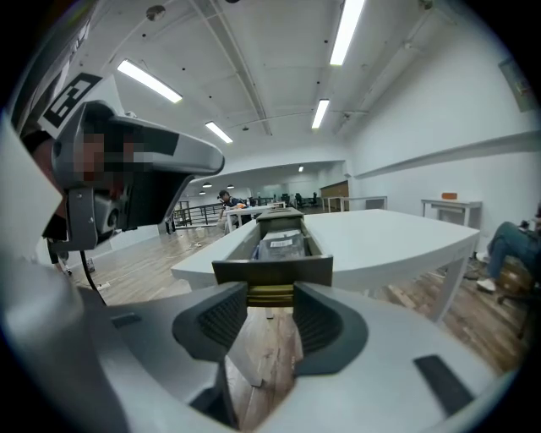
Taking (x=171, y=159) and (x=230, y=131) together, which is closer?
(x=171, y=159)

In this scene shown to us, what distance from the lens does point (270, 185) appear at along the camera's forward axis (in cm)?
596.7

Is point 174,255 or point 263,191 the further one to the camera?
point 263,191

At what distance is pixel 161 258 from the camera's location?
207.0cm

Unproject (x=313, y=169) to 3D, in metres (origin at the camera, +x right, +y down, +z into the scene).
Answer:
(1.932, -2.316, 5.611)

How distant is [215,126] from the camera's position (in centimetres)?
246.8

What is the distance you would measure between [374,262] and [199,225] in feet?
19.960

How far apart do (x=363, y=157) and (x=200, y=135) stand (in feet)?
17.984

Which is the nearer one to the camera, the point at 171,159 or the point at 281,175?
the point at 171,159

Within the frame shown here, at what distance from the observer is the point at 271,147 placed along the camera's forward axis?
4.366 m

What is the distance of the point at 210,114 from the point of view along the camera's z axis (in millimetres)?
2833

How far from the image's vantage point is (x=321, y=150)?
4.133 meters

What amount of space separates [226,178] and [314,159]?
400.3 centimetres

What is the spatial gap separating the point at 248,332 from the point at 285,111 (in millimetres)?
4526

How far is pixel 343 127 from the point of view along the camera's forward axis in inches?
133.50

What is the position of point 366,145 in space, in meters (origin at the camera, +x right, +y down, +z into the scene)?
(2.686, -2.104, 2.841)

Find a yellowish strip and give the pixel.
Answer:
(270, 294)

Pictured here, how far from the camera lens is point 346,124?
3231 millimetres
